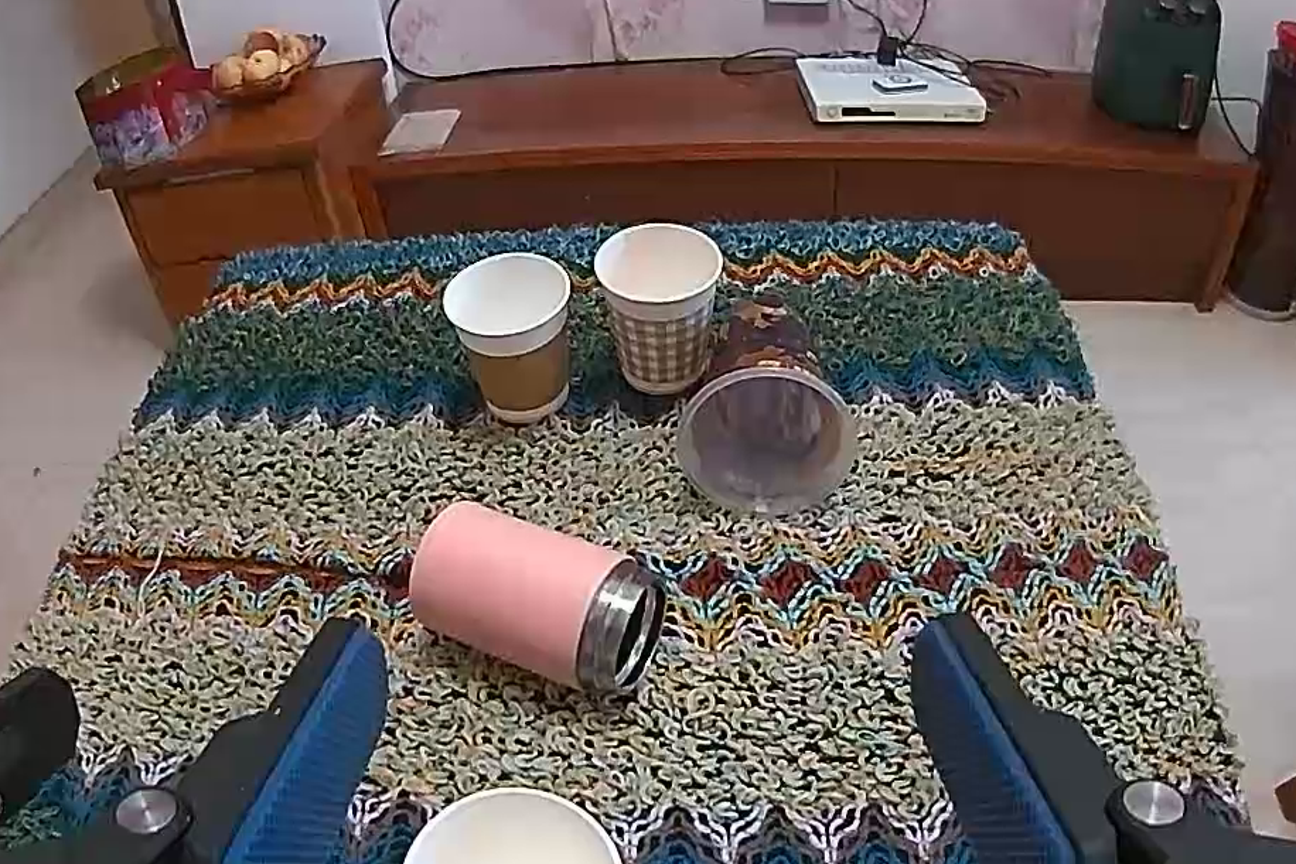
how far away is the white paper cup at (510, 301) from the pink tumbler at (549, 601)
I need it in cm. 19.0
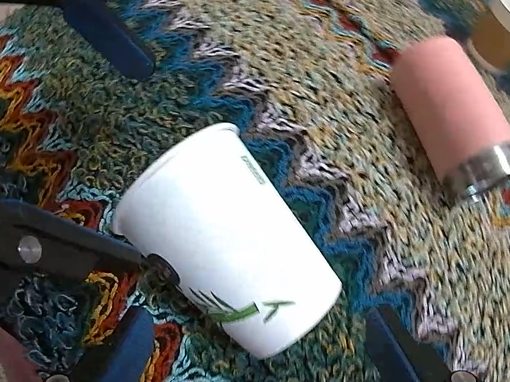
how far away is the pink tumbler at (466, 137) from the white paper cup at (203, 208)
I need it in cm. 16.1
